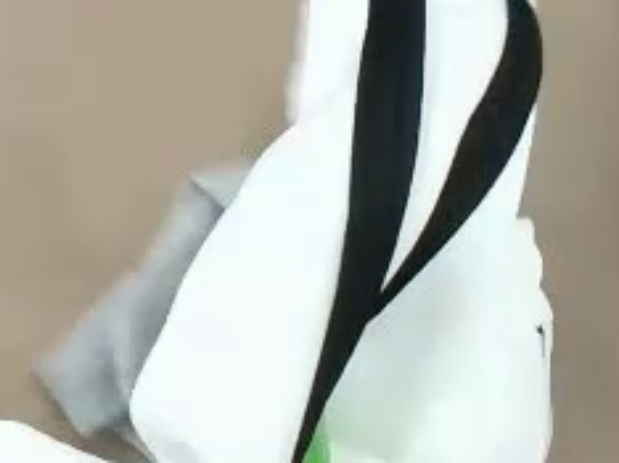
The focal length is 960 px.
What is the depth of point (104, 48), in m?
0.476
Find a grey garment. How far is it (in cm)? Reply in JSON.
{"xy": [91, 371], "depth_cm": 42.1}
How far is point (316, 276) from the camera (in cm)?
12.3
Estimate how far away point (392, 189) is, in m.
0.125
